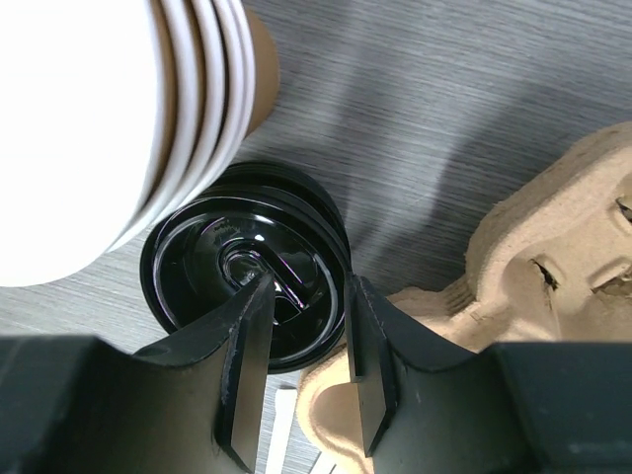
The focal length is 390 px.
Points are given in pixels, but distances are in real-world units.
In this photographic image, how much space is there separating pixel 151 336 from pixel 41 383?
261mm

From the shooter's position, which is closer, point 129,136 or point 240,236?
point 129,136

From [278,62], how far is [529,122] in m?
0.13

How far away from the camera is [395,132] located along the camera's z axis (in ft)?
0.65

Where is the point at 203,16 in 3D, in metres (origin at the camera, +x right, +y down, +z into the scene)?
(-0.023, -0.045, 0.079)

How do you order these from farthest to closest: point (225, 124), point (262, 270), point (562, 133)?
point (562, 133) → point (262, 270) → point (225, 124)

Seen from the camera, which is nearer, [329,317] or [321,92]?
[329,317]

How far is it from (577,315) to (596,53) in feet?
0.41

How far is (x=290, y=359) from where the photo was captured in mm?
173

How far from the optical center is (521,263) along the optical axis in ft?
0.61

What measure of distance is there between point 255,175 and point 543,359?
0.15m

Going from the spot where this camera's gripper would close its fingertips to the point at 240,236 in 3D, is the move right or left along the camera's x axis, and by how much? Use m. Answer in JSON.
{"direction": "left", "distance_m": 0.029}

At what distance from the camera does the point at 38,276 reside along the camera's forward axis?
3.09 inches

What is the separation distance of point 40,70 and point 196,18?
3.1 cm

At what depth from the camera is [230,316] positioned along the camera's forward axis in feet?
0.32

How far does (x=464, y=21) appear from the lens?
174 millimetres

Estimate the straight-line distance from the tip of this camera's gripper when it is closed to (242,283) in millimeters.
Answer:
36

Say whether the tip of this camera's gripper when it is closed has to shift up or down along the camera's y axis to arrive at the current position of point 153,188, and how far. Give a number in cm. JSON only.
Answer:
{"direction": "up", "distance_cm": 2.7}

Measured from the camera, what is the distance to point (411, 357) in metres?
0.07

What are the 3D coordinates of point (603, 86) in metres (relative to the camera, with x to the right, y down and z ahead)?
(0.132, -0.069, 0.177)

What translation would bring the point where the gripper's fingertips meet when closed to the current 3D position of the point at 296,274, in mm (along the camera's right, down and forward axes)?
(-6, -2, 16)

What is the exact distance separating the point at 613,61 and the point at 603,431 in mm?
203

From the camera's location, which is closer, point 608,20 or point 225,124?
point 225,124

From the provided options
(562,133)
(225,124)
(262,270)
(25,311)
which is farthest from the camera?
(25,311)

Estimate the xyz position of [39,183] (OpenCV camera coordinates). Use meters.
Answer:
(-0.051, -0.010, 0.071)

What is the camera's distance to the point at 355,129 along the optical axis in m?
0.20

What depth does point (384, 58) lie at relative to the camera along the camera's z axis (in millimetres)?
185
